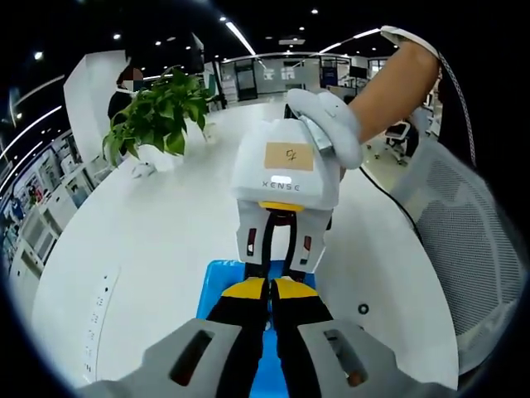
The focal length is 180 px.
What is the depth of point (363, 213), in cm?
29.4
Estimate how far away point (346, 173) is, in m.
0.403
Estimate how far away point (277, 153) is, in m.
0.094
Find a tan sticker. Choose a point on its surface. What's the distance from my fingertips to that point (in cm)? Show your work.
Where the fingertips would meet: pixel (273, 282), depth: about 11.6 cm
Tan sticker: pixel (282, 155), depth: about 9.4 cm
Ahead = object depth - fingertip depth = 9.4 - 11.6 = -2.2 cm
Right of the fingertips: about 0.4 cm
Down from the fingertips: about -8.3 cm
Distance = sqrt(ahead^2 + right^2 + down^2) = sqrt((-2.2)^2 + 0.4^2 + (-8.3)^2) = 8.6 cm
